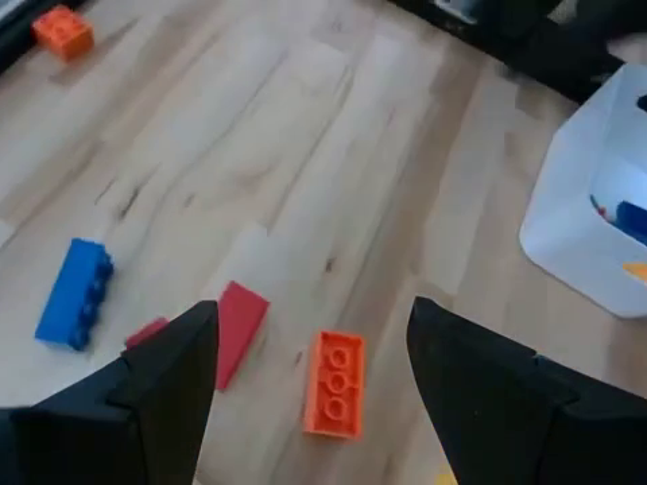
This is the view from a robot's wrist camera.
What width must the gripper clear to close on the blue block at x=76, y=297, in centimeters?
Approximately 3.0 cm

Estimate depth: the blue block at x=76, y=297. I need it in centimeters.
Approximately 25.9 cm

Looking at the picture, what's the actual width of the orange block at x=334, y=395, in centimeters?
Approximately 3.6 cm

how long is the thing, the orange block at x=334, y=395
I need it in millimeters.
Approximately 65 mm

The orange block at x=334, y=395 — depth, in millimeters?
Approximately 283 mm

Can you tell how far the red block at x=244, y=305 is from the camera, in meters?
Approximately 0.281 m

